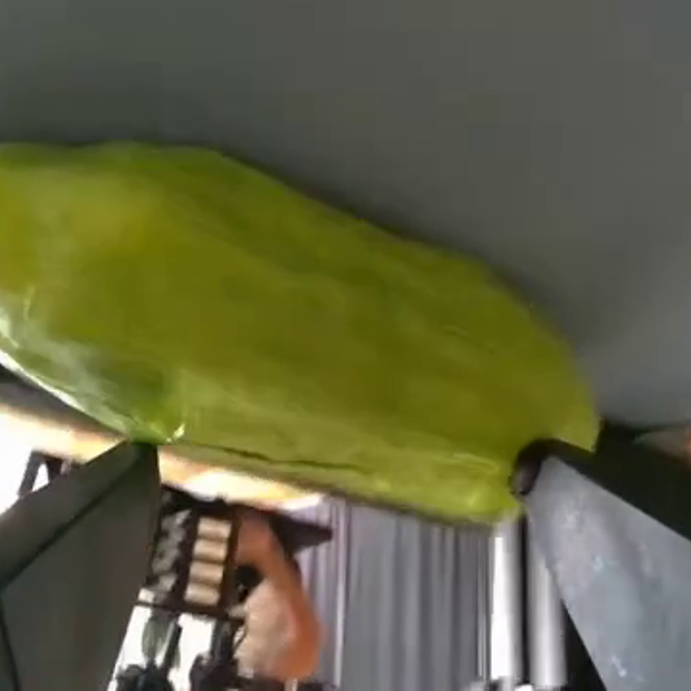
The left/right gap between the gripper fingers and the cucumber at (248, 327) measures 16 mm to the left.
